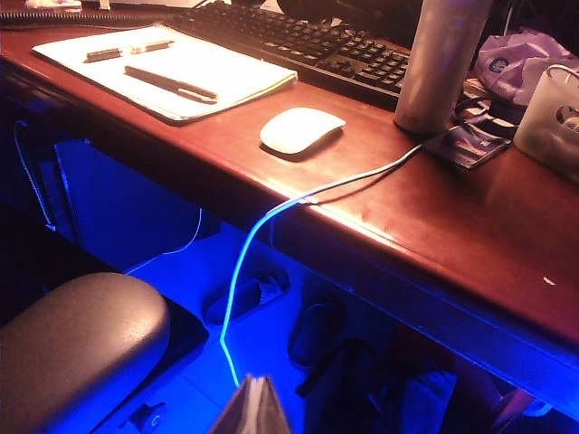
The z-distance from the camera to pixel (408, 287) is 31.3 cm.
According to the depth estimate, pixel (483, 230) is 34.4 cm from the camera.
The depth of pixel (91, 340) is 28.3 cm.
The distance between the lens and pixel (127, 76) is 51.0 cm.
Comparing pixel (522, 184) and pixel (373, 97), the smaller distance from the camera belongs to pixel (522, 184).
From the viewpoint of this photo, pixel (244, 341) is 114.9 cm away.
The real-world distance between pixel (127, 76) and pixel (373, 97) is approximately 31.3 cm.
